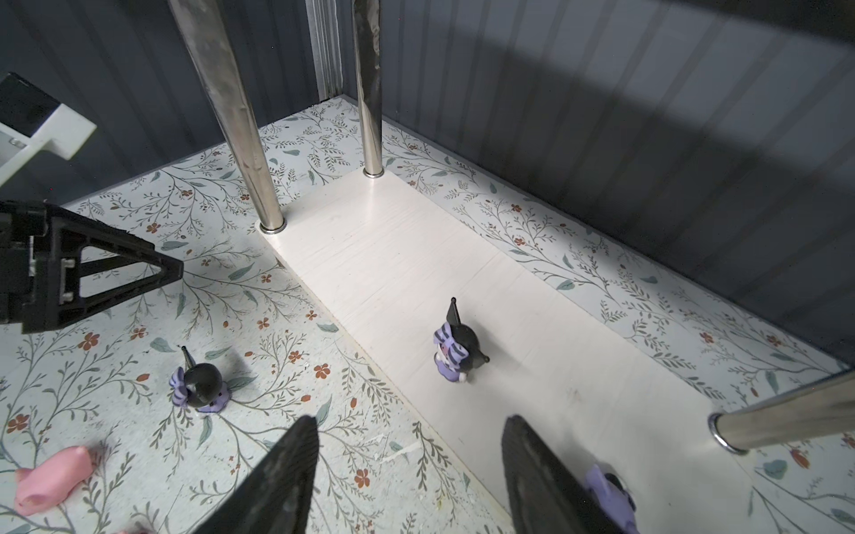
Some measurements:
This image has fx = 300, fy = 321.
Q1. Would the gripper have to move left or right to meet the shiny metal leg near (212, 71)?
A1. left

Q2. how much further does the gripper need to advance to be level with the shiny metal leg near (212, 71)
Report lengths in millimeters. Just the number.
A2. 212

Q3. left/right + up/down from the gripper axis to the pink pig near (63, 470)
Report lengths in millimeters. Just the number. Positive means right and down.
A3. (-279, 163)

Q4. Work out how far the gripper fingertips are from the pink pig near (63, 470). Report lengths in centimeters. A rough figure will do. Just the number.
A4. 33

